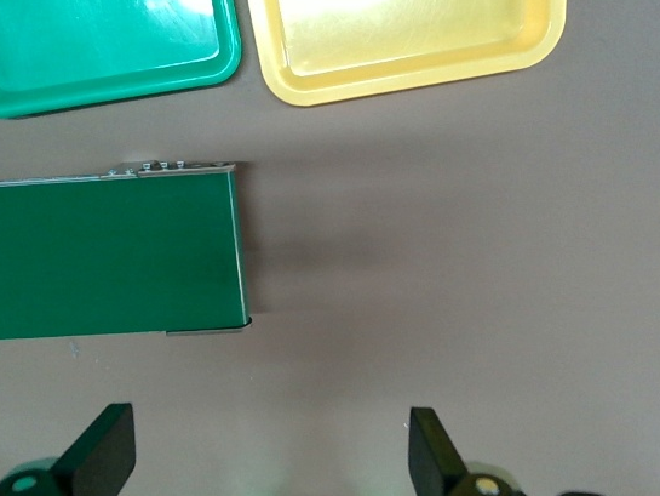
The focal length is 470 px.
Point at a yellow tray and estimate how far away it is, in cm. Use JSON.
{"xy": [348, 27], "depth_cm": 42.1}
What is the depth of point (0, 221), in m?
0.41
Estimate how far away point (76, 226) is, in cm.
41.1
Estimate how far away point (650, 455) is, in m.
0.61
